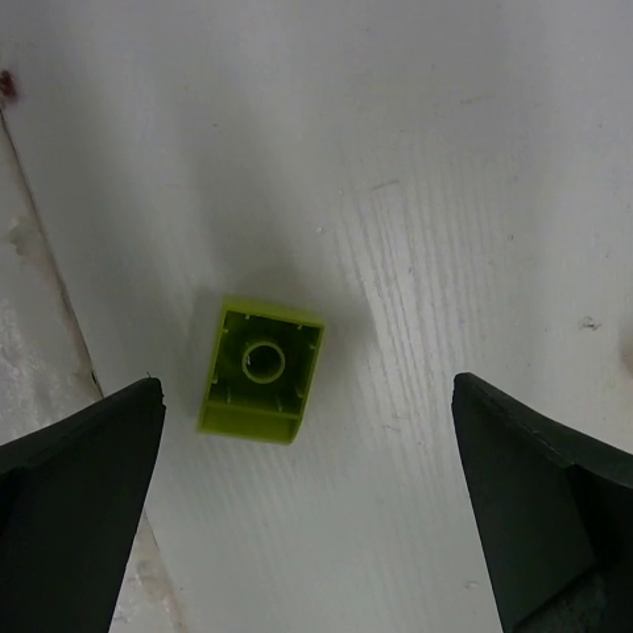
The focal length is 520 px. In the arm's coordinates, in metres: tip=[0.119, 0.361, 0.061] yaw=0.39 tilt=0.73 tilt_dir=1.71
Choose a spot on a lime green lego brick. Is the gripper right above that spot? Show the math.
Lime green lego brick: pixel (261, 368)
Spot straight below the gripper: (298, 374)
Error right in the picture ≈ -0.011 m
Error up in the picture ≈ 0.002 m
Picture right, in the arm's axes = (cos(yaw), sin(yaw)) = (cos(0.39), sin(0.39)) = (0.925, 0.380)
Picture up, in the arm's axes = (-sin(yaw), cos(yaw)) = (-0.380, 0.925)
Move = error right · picture right + error up · picture up = -0.011 · (0.925, 0.380) + 0.002 · (-0.380, 0.925) = (-0.011, -0.002) m
Goal = tip + move = (0.119, 0.361) + (-0.011, -0.002) = (0.108, 0.359) m
Length of the move = √((-0.011)² + (-0.002)²) = 0.011 m
Lined up (within 0.02 m)? 0.011 < 0.02, so yes
